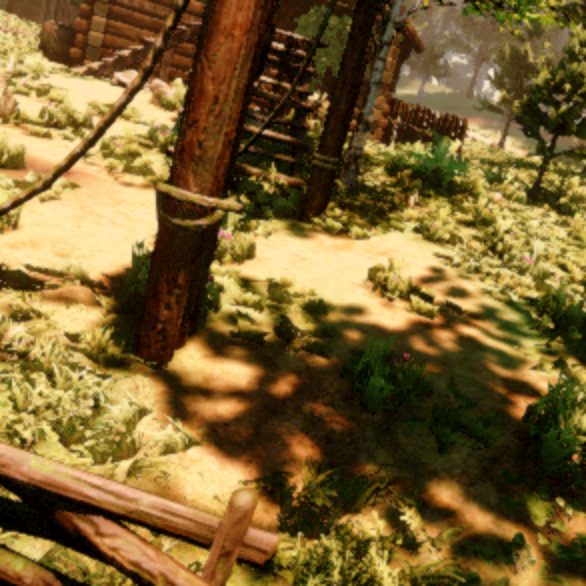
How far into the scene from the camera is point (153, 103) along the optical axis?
37.9 feet

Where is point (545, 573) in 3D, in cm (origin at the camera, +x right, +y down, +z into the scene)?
(121, 133, 294)

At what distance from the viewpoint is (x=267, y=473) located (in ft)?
10.9

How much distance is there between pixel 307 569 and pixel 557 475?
1603mm

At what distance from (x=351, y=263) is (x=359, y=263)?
104 mm

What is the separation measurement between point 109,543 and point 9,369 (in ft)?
7.38

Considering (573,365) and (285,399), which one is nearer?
(285,399)

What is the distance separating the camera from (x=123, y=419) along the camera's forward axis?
11.3 feet

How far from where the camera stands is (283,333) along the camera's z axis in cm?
460

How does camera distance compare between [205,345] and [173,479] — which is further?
[205,345]

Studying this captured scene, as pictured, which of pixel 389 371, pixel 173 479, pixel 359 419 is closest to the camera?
pixel 173 479

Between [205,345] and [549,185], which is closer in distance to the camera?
[205,345]

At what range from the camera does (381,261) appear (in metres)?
6.59

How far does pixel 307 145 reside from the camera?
8886 millimetres

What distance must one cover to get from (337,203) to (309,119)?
457 centimetres

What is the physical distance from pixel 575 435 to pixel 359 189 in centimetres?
579

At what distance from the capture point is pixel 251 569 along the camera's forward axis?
2.75 meters

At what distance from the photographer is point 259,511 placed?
308cm

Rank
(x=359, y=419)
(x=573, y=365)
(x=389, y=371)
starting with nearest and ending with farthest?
1. (x=359, y=419)
2. (x=389, y=371)
3. (x=573, y=365)

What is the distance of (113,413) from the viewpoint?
140 inches

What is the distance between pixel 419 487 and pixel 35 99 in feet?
30.2

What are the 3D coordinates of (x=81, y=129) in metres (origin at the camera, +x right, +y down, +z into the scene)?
(-2.83, -2.30, 9.41)

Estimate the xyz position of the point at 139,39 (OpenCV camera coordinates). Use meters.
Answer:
(-3.88, -6.68, 17.41)
